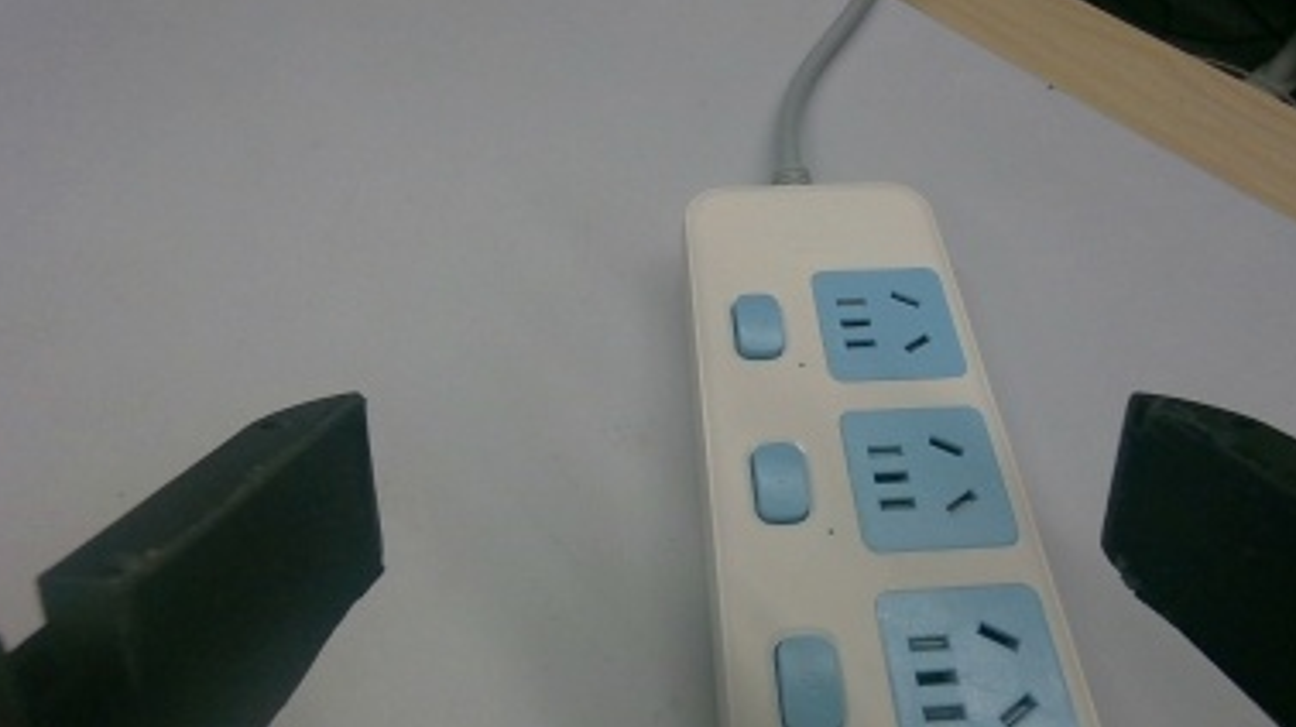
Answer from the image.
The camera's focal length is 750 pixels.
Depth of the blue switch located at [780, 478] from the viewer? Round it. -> Approximately 16 cm.
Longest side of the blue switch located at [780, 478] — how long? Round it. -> Looks like 2 cm.
